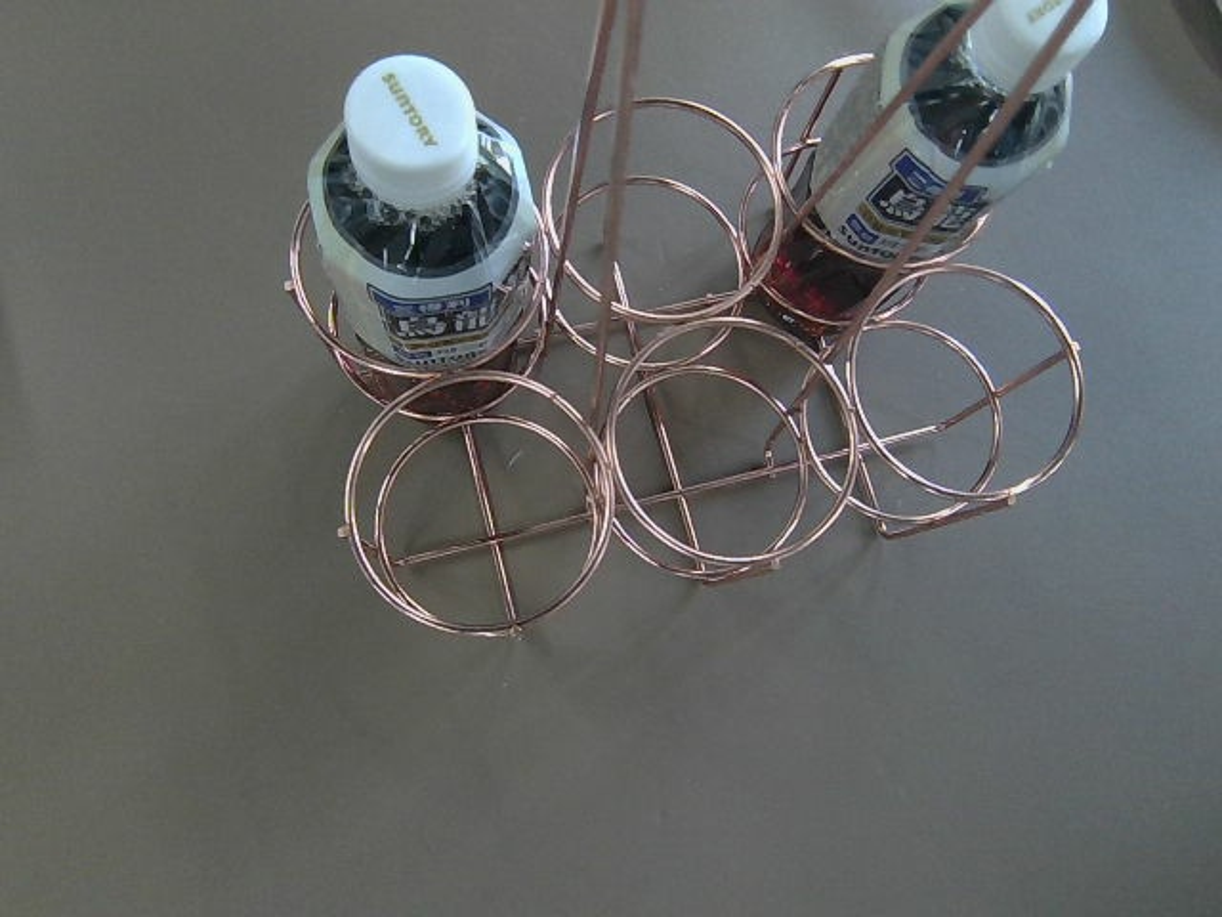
Operator: Edge to edge, how wide is the cap located at 409,109?
(a) 0.4 centimeters
(b) 1.6 centimeters
(c) 0.8 centimeters
(d) 2.9 centimeters
Robot: d
Operator: Looking at this photo, what's the depth of the cap located at 409,109?
(a) 12.1 centimeters
(b) 56.4 centimeters
(c) 33.8 centimeters
(d) 20.2 centimeters
Robot: d
